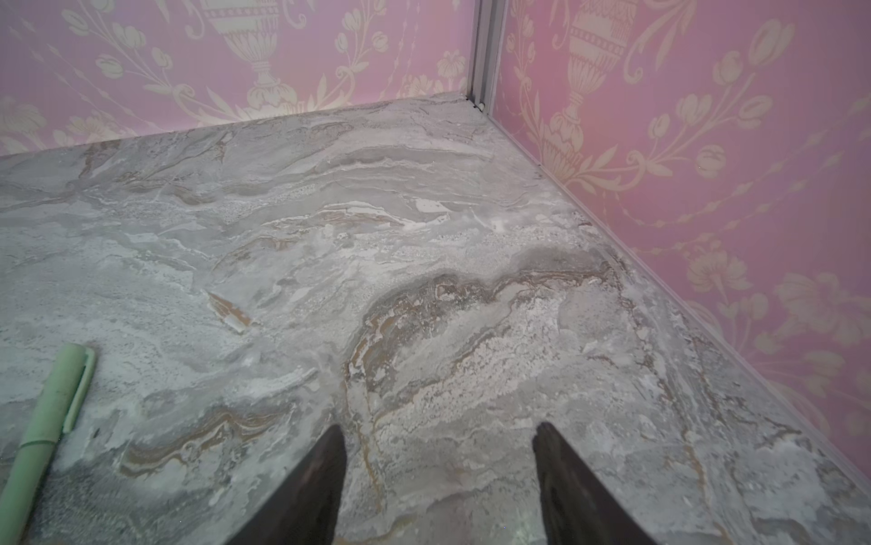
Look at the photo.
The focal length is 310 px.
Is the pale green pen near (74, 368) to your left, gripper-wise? yes
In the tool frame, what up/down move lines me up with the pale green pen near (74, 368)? 46 millimeters down
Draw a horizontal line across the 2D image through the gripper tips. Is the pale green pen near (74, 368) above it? yes
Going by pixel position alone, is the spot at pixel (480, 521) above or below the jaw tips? below
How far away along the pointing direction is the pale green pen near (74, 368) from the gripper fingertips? 75 millimeters
